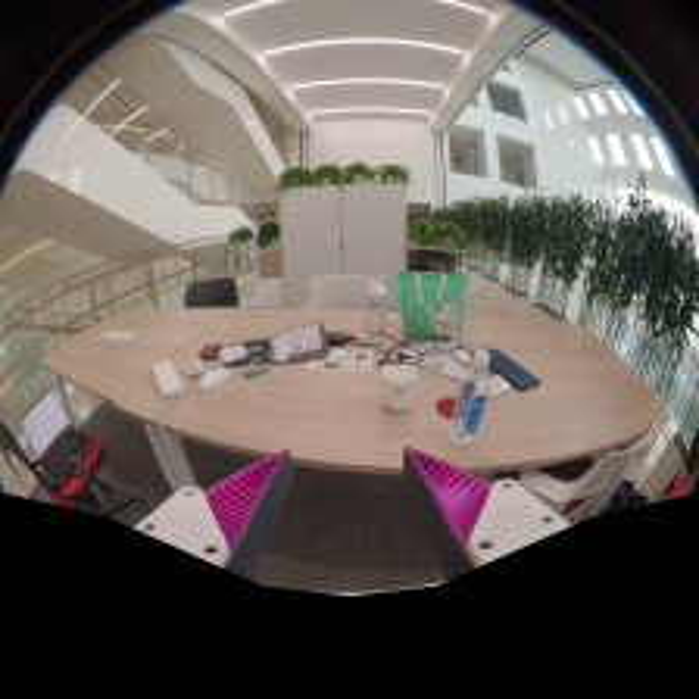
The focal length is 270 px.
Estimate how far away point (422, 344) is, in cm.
99.3
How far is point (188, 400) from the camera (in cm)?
66.7
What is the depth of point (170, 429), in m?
0.565
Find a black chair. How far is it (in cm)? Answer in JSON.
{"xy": [213, 294], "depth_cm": 185.6}
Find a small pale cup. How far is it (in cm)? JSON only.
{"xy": [397, 388], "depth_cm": 60.9}
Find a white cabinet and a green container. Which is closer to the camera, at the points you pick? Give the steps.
White cabinet: pixel (344, 226), depth ~ 309.5 cm
Green container: pixel (432, 301), depth ~ 99.2 cm
Compare the depths: 99.2 < 309.5
Closer to the camera: green container
